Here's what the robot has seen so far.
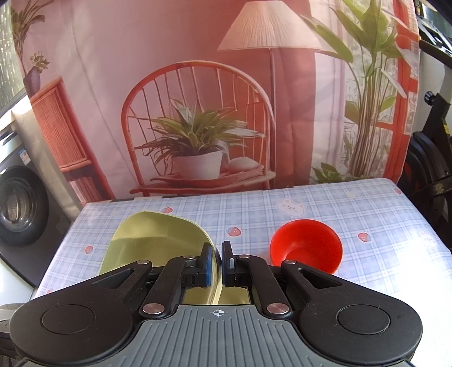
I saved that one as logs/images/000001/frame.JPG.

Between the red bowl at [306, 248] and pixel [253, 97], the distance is 36 cm.
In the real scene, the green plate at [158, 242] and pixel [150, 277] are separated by 11 cm, point to point.
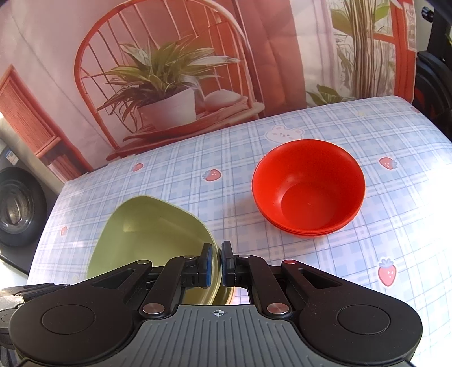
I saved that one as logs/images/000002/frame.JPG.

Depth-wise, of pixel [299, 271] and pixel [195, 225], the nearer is pixel [299, 271].
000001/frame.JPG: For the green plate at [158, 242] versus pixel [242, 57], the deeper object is pixel [242, 57].
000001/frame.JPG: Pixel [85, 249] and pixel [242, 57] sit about 59 cm from each other.
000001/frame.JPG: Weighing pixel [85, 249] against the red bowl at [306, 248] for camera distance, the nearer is the red bowl at [306, 248].
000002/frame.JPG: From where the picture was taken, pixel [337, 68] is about 38 cm away.
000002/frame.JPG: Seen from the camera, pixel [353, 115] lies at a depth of 31 cm.
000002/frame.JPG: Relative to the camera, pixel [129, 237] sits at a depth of 19 cm.
